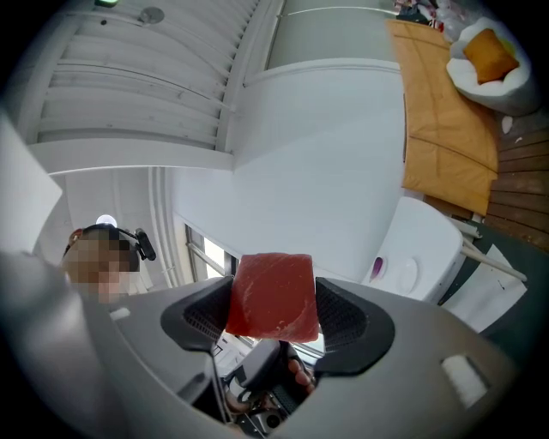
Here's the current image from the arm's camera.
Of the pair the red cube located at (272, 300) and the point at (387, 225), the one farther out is the point at (387, 225).
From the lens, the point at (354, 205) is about 91.9 centimeters away.
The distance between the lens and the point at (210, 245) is 261.0 centimeters.
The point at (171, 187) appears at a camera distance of 263.8 centimeters.
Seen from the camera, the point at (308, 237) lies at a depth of 115.6 centimeters.
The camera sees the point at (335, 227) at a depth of 102.0 centimeters.
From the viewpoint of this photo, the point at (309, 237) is 115.3 centimeters away.
